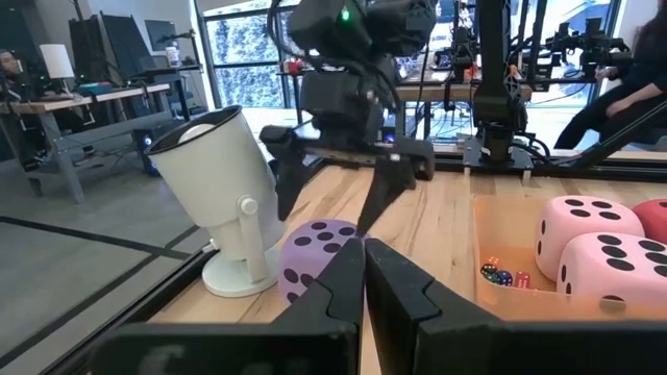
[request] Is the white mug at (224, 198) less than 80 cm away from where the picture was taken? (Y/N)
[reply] Y
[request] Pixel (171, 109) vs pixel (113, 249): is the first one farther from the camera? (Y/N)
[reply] Y
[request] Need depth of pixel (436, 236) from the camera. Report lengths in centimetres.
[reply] 47.6
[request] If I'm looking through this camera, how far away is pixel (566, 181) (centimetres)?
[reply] 61.1
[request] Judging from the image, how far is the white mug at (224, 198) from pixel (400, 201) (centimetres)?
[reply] 33.4
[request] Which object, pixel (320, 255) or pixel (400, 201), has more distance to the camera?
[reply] pixel (400, 201)
